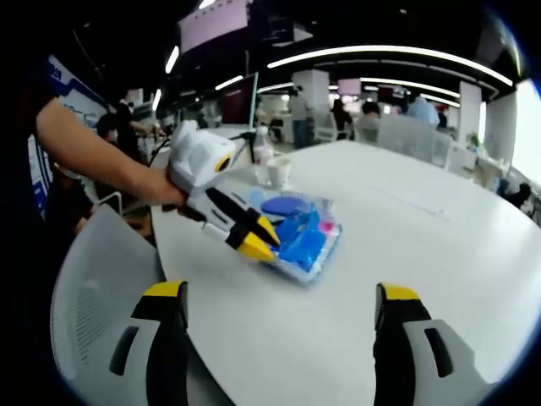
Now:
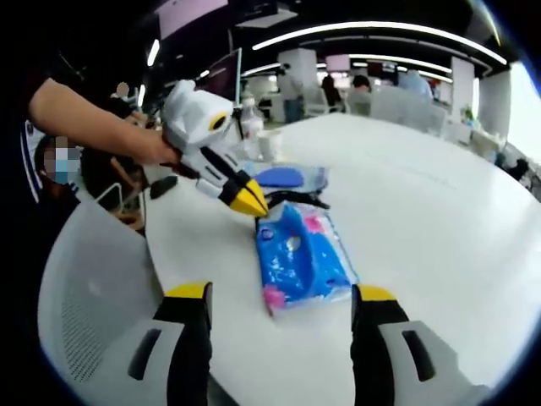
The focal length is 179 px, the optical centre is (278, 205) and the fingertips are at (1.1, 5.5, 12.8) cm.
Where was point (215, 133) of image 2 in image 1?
[221, 173]
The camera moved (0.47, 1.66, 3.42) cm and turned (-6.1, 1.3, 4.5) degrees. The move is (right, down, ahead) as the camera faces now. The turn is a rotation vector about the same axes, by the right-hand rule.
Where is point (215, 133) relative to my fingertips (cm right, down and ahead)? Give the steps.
In image 1: (221, 173)
Lens distortion: too large to triangulate
Depth ≈ 20.3 cm
Right of the camera ≈ -8.0 cm
Down from the camera ≈ -9.1 cm
From the fingertips = (right, down, depth) − fingertips = (-8.0, -9.1, 20.3) − (1.1, 5.5, 12.8) = (-9.1, -14.6, 7.5) cm
If I closed now, would that point be between the fingertips? no
